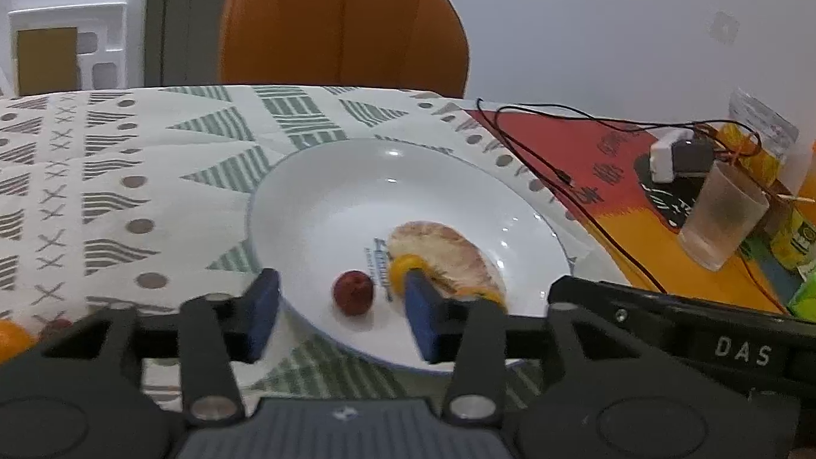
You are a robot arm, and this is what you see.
[INFO] closest to lens, the plastic cup @ (709, 234) or the small dark red fruit @ (353, 290): small dark red fruit
[INFO] the small dark red fruit @ (353, 290) breadth (cm): 2.3
[INFO] viewer distance to the plate @ (323, 212) (cm): 30.1
